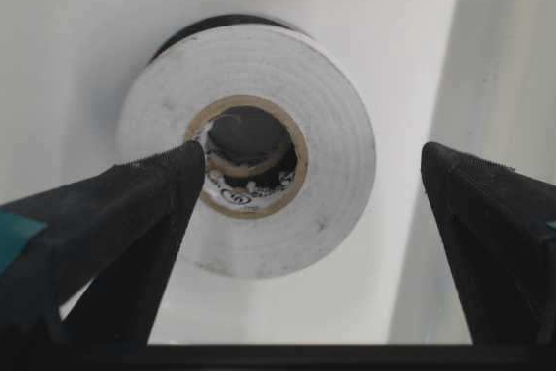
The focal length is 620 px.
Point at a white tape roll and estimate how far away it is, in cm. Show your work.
Position in the image: (278, 206)
Edge pixels: (187, 36), (318, 259)
Span in the image = sqrt((318 - 187)^2 + (259 - 36)^2) = 259 px
True span ≈ 7.5 cm
Distance = focal length * true span / span in the image = 620 * 7.5 / 259 = 18.0 cm
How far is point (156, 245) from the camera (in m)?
0.139
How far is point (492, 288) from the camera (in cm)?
13.0
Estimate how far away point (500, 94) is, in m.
0.207
